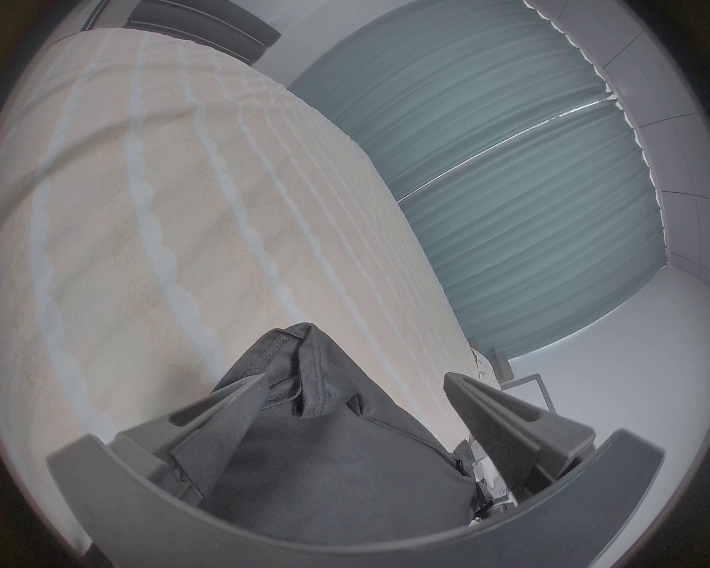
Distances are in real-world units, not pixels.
The distance from the spot at (x=312, y=298) to the spot at (x=438, y=269) is one hundred forty-two centimetres.
The spot at (x=293, y=264) appears at a camera distance of eighteen centimetres.
In this image, the depth of the spot at (x=355, y=242) is roughly thirty-one centimetres.
Measured in 3D, the distance from the spot at (x=293, y=264) to the spot at (x=390, y=279) is twenty-three centimetres.
